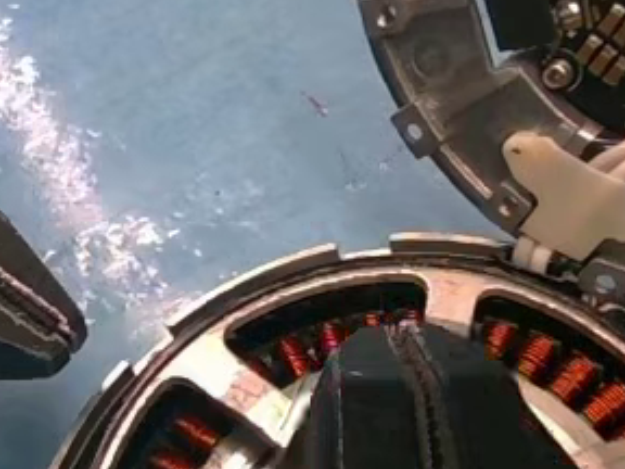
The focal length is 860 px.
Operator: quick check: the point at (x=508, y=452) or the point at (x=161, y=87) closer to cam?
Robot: The point at (x=508, y=452) sits closer.
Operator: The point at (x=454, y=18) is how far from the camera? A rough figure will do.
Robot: It's roughly 12 cm from the lens.
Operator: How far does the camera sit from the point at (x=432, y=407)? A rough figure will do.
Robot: That's 8 cm.
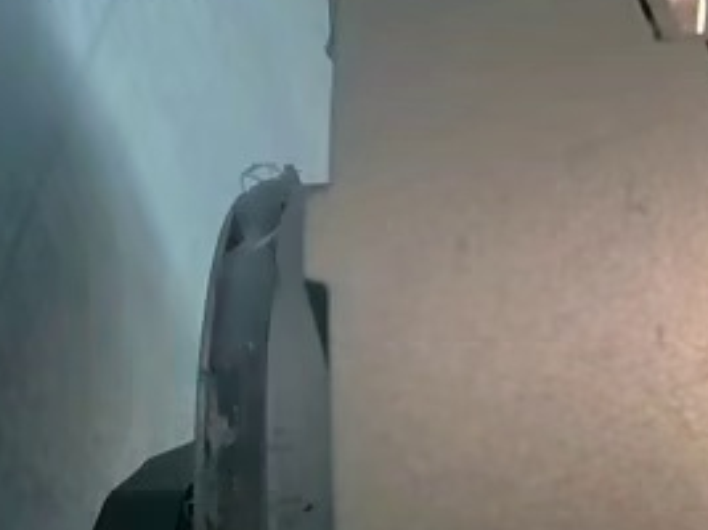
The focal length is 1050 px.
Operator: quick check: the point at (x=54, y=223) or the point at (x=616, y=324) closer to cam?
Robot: The point at (x=616, y=324) sits closer.
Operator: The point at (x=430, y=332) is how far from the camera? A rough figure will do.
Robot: It's roughly 6 cm from the lens.
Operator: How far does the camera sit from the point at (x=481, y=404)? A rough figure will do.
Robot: That's 6 cm.
